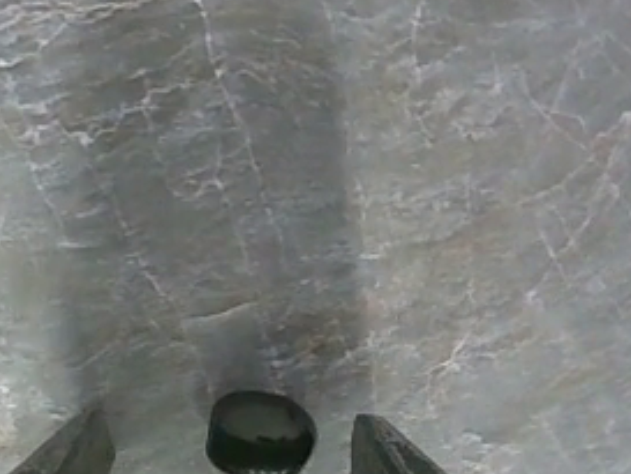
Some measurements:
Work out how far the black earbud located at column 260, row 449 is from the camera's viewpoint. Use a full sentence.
From the viewpoint of this photo, the black earbud located at column 260, row 449 is 15 cm away.
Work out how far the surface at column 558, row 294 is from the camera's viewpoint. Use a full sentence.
From the viewpoint of this photo, the surface at column 558, row 294 is 16 cm away.
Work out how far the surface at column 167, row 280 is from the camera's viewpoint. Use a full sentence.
From the viewpoint of this photo, the surface at column 167, row 280 is 14 cm away.
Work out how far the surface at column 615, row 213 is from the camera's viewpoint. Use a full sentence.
From the viewpoint of this photo, the surface at column 615, row 213 is 16 cm away.
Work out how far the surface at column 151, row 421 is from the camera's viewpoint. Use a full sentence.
From the viewpoint of this photo, the surface at column 151, row 421 is 15 cm away.
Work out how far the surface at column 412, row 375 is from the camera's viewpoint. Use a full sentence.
From the viewpoint of this photo, the surface at column 412, row 375 is 16 cm away.
